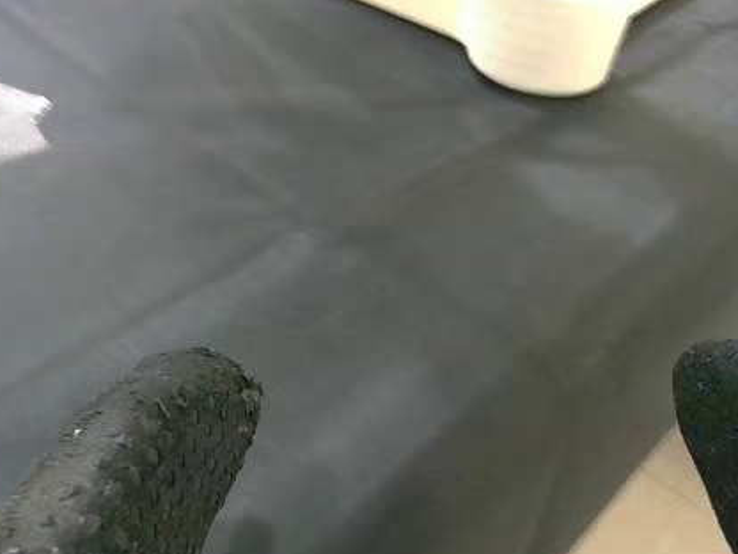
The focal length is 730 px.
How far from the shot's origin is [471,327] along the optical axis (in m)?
0.18

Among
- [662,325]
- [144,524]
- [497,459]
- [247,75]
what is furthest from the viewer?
[247,75]

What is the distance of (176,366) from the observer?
3.38 inches

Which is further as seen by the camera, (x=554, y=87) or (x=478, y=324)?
(x=554, y=87)

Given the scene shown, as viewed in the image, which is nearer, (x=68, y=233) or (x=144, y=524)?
(x=144, y=524)

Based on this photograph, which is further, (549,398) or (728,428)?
(549,398)

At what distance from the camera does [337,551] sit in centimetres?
13.8

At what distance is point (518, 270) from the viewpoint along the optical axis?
20.0 centimetres

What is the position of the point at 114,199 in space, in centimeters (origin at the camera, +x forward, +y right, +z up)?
(20.6, -7.1, 2.1)

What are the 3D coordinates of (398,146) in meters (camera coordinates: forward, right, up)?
(0.239, 0.010, 0.043)

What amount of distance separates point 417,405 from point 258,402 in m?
0.06

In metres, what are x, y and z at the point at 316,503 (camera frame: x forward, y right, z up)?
(0.143, -0.011, -0.046)

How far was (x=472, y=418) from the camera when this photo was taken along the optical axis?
0.538 ft

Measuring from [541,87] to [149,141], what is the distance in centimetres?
14.1

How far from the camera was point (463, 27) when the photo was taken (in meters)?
0.28

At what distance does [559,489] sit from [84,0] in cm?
26.1

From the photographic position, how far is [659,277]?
20.6 cm

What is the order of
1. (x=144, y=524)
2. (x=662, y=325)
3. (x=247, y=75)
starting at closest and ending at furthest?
(x=144, y=524) → (x=662, y=325) → (x=247, y=75)

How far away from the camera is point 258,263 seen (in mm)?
191

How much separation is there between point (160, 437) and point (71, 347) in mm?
102

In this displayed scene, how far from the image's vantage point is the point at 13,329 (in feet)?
0.55

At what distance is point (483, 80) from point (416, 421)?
0.536 ft

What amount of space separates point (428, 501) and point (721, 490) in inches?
2.92
